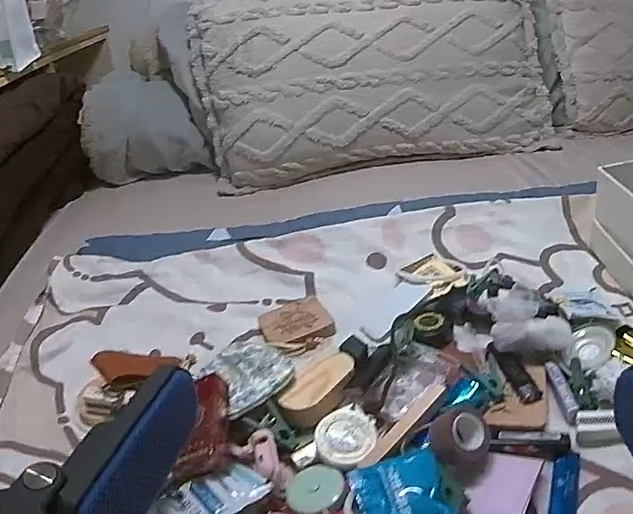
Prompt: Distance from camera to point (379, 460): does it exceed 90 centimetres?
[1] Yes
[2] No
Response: 2

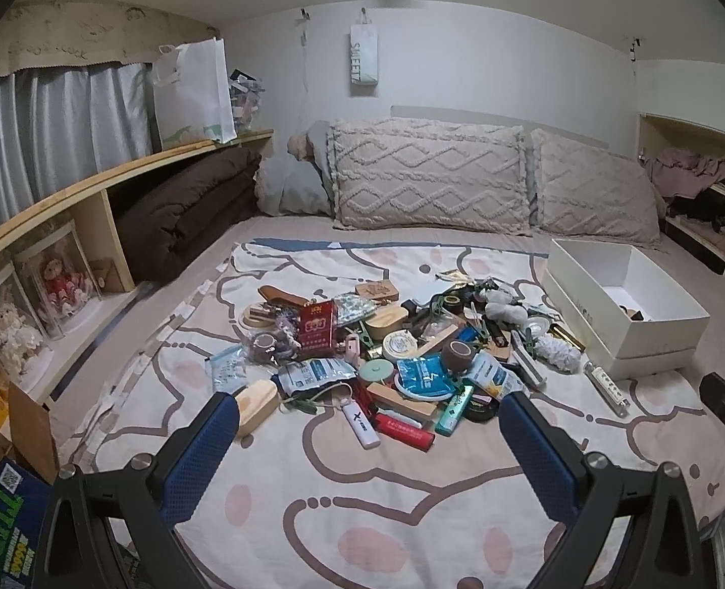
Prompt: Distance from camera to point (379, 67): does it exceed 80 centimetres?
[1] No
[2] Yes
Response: 2

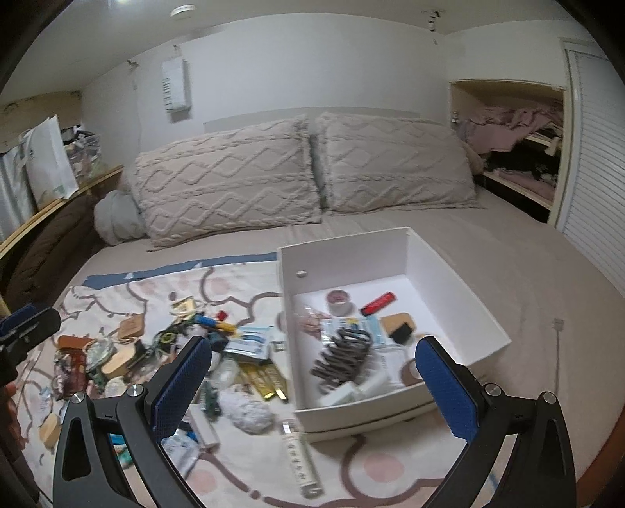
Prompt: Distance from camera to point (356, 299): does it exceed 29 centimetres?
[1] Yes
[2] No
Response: 1

